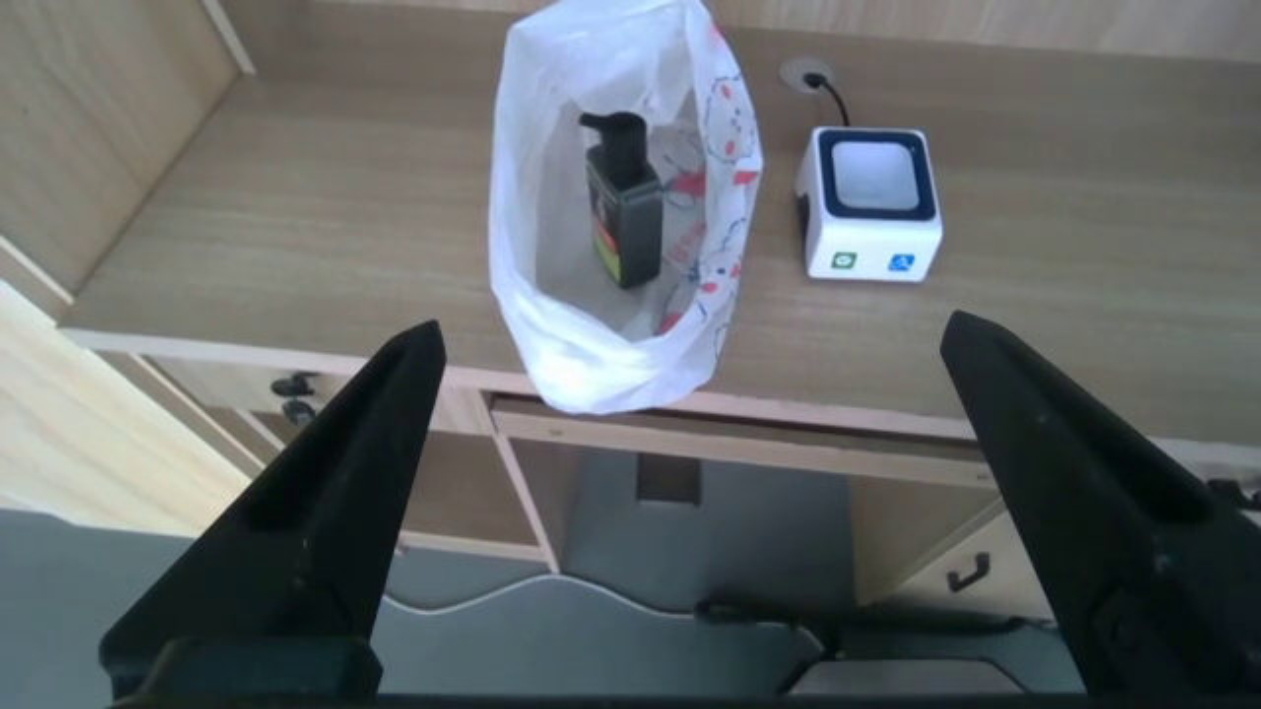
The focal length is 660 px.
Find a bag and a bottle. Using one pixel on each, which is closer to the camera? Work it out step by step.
Bag: pixel (619, 347), depth ~ 39.9 cm
Bottle: pixel (623, 180), depth ~ 45.0 cm
Comparison: 39.9 < 45.0
Closer: bag
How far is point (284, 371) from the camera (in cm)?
53.8
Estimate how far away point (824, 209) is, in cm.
49.8
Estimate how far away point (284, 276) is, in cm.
53.5
